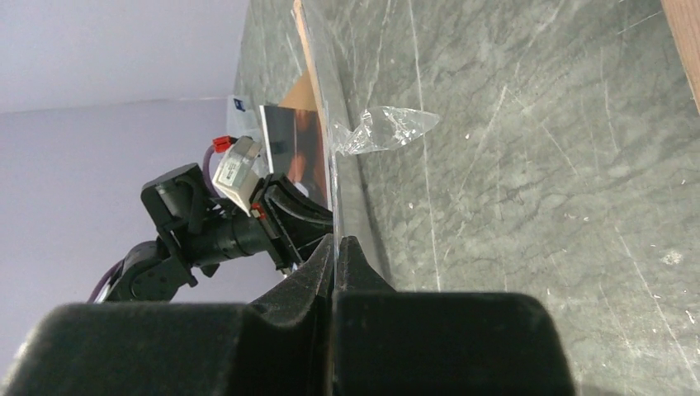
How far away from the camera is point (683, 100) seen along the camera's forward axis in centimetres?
14.9

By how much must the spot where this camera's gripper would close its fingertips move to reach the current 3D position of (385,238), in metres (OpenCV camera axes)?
(0.037, 0.027, 0.241)

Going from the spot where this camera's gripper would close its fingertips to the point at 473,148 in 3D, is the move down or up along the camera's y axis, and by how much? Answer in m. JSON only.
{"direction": "up", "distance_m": 0.053}

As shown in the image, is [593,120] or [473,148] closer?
[593,120]

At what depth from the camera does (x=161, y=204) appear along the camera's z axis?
39.0 cm

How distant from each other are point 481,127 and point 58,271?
0.876 metres

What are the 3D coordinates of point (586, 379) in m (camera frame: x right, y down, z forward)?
(0.138, 0.110, 0.212)

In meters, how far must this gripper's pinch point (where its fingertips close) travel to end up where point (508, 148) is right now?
0.140

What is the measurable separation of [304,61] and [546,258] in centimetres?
39.7

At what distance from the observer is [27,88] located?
0.730 m

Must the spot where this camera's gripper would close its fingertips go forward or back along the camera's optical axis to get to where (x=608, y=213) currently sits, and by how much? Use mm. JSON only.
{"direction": "forward", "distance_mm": 34}

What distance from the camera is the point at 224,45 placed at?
0.778 metres

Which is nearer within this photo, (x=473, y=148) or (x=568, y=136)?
(x=568, y=136)

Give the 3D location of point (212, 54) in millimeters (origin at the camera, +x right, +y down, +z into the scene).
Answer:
(-320, -316, 791)

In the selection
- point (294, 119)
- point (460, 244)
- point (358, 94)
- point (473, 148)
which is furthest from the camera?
point (294, 119)

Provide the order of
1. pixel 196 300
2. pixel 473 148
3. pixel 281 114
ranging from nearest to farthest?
pixel 473 148, pixel 281 114, pixel 196 300

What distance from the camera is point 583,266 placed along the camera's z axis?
20.1 cm

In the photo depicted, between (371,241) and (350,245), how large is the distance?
0.962 feet

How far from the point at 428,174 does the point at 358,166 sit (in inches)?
4.82

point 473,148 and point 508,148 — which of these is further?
point 473,148

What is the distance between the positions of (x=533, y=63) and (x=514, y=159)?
0.190 ft

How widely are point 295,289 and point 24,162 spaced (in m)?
0.974

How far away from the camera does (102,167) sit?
81.7 cm

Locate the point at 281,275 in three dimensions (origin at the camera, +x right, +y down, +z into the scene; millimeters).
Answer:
(-186, 199, 895)

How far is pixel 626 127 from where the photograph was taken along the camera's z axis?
16.9cm

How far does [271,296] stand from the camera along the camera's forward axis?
81mm

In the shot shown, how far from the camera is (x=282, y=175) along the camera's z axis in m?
0.408
